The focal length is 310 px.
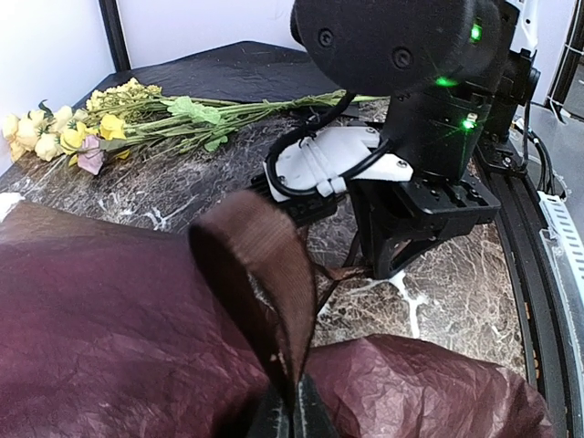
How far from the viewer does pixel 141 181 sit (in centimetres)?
33.3

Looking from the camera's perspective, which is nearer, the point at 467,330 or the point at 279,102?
the point at 467,330

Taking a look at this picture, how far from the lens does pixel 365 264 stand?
243 millimetres

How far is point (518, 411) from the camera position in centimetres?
10.5

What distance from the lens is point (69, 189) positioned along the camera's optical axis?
33.1cm

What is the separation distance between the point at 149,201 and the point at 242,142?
135 millimetres

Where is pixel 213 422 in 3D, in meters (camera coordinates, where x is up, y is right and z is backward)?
(-0.063, -0.022, -0.082)

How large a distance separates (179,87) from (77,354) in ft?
1.766

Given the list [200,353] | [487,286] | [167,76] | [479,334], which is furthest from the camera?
[167,76]

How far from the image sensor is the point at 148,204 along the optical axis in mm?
305

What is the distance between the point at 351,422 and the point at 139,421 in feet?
0.245

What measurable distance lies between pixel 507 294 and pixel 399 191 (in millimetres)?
167

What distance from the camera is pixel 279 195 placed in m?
0.153

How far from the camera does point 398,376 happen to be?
112 mm

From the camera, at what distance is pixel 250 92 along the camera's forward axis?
458 mm

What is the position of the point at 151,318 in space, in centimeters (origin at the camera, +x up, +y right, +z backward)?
(-3.6, -4.8, -10.3)

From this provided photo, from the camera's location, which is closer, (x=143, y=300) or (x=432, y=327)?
(x=143, y=300)
